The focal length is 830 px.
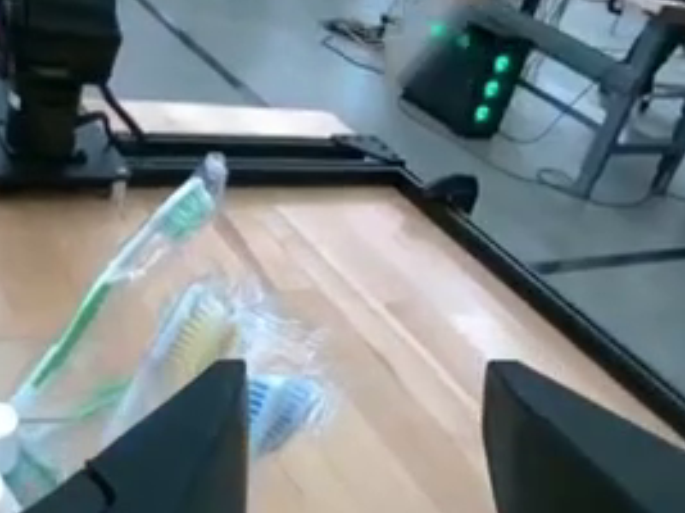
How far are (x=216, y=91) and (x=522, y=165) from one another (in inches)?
54.54

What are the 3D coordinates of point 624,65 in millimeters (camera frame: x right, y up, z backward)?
(1159, 788, -3485)

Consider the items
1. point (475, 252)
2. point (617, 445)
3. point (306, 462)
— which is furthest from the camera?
point (475, 252)

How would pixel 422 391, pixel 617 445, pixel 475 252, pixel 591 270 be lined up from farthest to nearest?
pixel 591 270 > pixel 475 252 > pixel 422 391 > pixel 617 445

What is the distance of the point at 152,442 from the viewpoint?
78mm

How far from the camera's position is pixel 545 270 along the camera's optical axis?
2.888 metres

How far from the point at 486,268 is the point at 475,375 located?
17.7cm

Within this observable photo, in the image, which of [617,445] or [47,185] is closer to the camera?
[617,445]

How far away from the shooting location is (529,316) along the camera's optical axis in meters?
0.715

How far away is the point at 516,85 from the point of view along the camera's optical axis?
12.641 feet

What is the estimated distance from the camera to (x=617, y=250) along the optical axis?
3.220m

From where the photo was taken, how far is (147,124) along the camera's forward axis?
0.832 m

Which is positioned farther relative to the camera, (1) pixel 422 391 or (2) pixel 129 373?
(1) pixel 422 391

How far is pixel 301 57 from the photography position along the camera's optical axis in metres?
4.161

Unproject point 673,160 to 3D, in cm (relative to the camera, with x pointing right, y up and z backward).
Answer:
(156.7, 45.7, -402.8)

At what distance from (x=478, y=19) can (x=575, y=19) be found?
2.202ft

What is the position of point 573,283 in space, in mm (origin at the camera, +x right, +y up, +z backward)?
(781, -91, -2872)

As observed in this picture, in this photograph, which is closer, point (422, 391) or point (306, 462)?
point (306, 462)

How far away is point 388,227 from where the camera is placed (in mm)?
786

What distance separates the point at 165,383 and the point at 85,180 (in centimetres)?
44.1

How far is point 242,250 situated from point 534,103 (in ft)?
12.905

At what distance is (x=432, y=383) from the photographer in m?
0.587

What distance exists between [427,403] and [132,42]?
11.037ft
